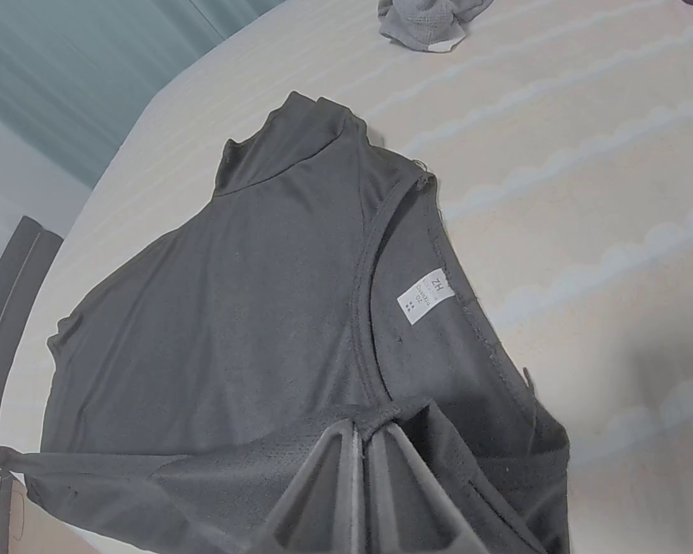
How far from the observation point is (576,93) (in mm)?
192

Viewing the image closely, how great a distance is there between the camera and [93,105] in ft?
4.873

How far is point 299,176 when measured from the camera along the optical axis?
290 millimetres

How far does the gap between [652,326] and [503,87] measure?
0.701 ft

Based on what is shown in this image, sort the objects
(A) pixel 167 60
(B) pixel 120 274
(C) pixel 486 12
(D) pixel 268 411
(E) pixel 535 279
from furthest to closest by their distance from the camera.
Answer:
(A) pixel 167 60 > (B) pixel 120 274 > (C) pixel 486 12 > (D) pixel 268 411 > (E) pixel 535 279

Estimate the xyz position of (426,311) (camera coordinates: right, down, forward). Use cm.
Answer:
(4.5, 1.9, 17.9)

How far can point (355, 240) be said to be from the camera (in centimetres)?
22.4

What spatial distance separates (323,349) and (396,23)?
1.186 feet

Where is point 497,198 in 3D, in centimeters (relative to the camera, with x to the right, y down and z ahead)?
(9.6, -4.9, 19.2)

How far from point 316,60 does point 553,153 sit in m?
0.400

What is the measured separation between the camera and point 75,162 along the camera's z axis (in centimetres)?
184.8

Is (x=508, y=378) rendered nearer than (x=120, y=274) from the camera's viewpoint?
Yes

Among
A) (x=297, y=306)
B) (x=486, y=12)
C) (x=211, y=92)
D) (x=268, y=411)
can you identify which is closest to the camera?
(x=268, y=411)

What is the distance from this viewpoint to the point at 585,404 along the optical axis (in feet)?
0.404

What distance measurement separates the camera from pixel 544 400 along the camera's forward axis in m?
0.134

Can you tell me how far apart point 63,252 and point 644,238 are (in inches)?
44.49

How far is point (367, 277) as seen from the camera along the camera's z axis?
204 millimetres

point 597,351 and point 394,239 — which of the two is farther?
point 394,239

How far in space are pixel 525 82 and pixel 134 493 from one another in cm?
45.6

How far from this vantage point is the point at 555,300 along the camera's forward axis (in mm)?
150

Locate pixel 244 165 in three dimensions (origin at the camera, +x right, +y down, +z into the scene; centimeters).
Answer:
(-11.9, -12.9, 36.0)

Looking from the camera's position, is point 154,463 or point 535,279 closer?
point 535,279

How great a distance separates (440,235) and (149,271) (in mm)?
339
